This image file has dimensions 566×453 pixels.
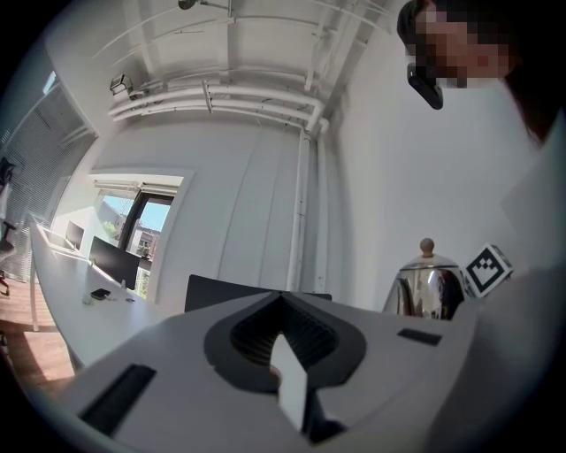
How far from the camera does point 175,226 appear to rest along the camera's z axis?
914 millimetres

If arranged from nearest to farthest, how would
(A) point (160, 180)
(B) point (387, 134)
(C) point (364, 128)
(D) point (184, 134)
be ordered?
(B) point (387, 134)
(C) point (364, 128)
(A) point (160, 180)
(D) point (184, 134)

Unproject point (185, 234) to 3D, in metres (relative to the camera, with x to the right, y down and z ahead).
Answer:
(-0.753, 0.069, 0.912)

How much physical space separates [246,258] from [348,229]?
88.6cm

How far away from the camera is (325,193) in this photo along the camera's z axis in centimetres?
115.9

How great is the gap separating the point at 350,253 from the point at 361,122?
4.199 feet

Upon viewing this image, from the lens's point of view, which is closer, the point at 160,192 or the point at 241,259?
the point at 241,259

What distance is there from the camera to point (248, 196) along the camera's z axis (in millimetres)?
1101

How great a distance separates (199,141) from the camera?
1214 mm

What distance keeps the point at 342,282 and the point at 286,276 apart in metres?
0.484

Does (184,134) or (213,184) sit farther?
(184,134)

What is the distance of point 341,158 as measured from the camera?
4.495 feet

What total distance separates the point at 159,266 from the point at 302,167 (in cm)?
148.0

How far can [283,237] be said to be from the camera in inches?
41.01

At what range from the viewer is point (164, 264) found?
0.807m

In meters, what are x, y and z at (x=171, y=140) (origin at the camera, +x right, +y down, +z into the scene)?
(-1.335, -1.040, 1.169)

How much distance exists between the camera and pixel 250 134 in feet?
4.407
